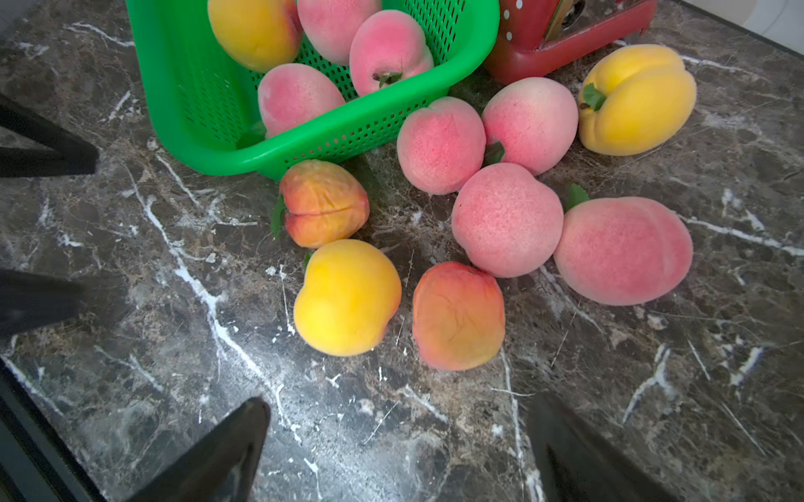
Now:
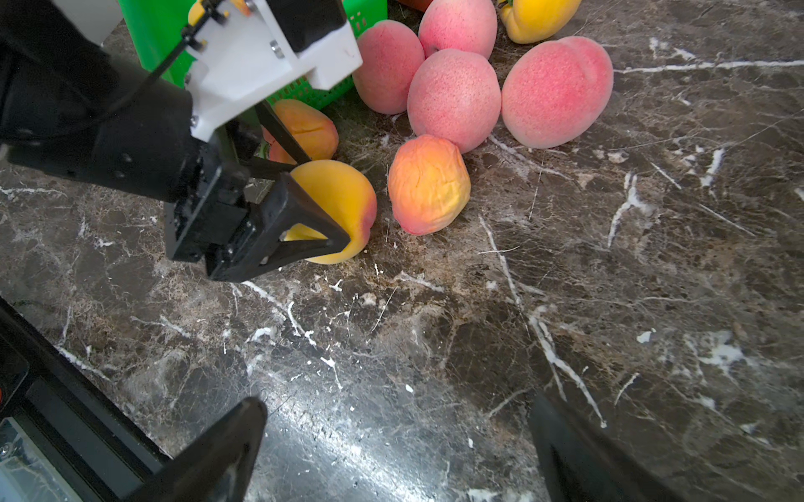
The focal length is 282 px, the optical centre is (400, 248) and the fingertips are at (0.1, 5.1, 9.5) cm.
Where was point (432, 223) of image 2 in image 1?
[455, 368]
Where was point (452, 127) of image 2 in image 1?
[500, 265]
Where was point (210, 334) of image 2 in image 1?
[186, 395]
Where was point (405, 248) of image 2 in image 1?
[416, 358]
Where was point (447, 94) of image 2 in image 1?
[506, 234]
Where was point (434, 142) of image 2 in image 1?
[481, 294]
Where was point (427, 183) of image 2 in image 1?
[461, 342]
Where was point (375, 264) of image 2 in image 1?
[380, 367]
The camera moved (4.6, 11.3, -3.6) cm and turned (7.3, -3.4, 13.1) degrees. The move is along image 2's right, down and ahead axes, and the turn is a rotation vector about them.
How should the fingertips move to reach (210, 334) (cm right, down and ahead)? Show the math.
Same point in image 1: (186, 395)
Lens distortion: small
Without the rotation = (186, 395) rotated by (-7.3, 3.4, -13.1) degrees = (238, 483)
Shift in y = 483 - 334 = 149 px
Pixels from centre = 483 - 248 = 235 px
Depth = (focal length * move down - pixels from centre * move ahead) / shift = (282 * 11.3 - 235 * (-3.6)) / 149 = (3186.6 - (-846)) / 149 = 4032.6 / 149 = 27.1 cm
Right of the camera: about -18.2 cm
Down from the camera: about 7.7 cm
From the fingertips = (right, down, depth) - fingertips = (-18.2, 7.7, 27.1) - (0.1, 5.1, 9.5) = (-18.3, 2.6, 17.6) cm
Is that point where the fingertips would close? no
